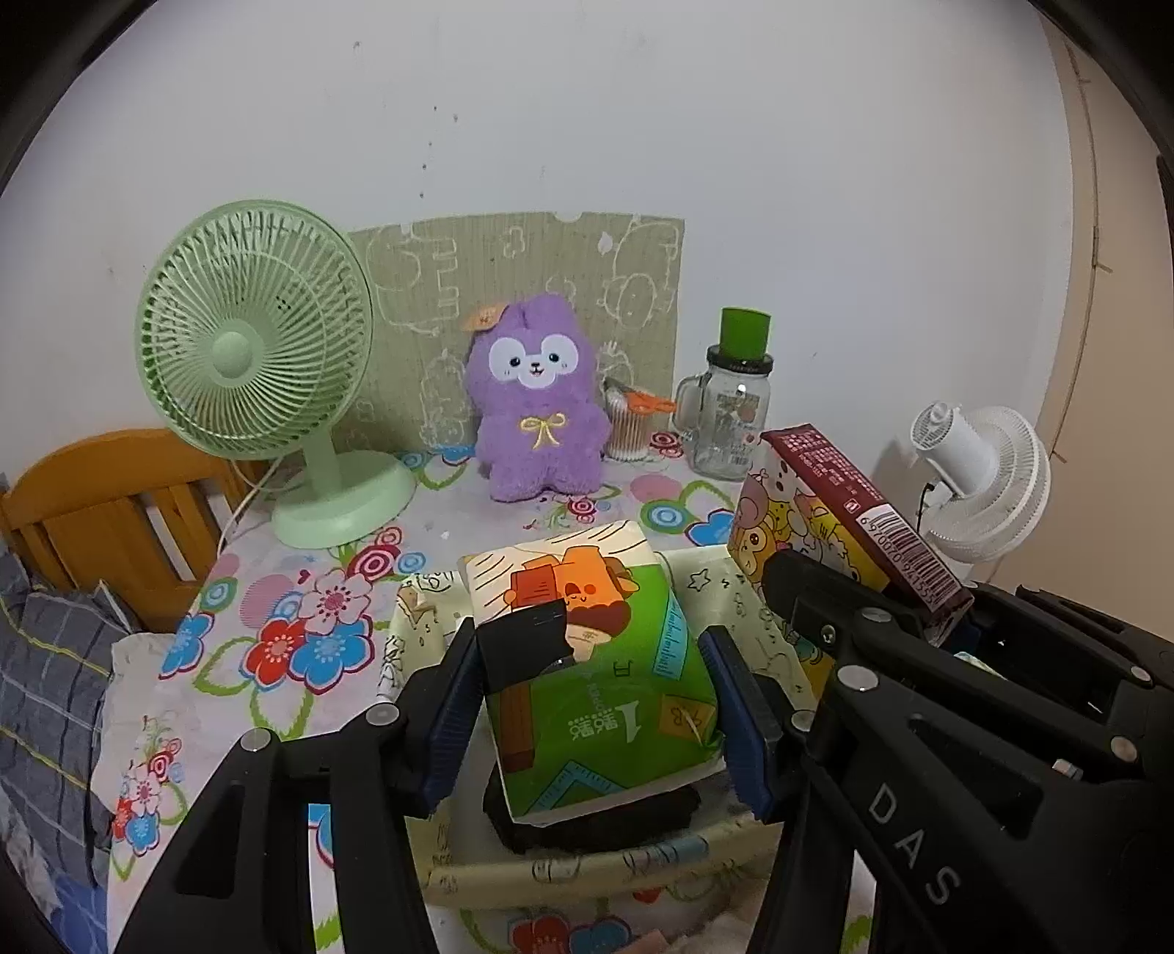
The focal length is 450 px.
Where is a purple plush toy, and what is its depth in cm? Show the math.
Position in the image: (540, 408)
Endpoints: (473, 407), (598, 388)
Apparent size = sqrt((598 - 473)**2 + (407 - 388)**2) = 126 px
True size ~ 13.2 cm
Distance = focal length * true size / apparent size = 450 * 13.2 / 126 = 47.1 cm
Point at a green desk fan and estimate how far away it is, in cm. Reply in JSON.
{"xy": [257, 368], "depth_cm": 24.9}
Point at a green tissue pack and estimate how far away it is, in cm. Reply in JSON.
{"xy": [610, 661], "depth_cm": 9.8}
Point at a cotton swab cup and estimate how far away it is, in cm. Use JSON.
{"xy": [632, 426], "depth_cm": 50.6}
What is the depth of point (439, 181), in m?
0.38
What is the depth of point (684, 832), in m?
0.19
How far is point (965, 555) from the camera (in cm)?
56.3
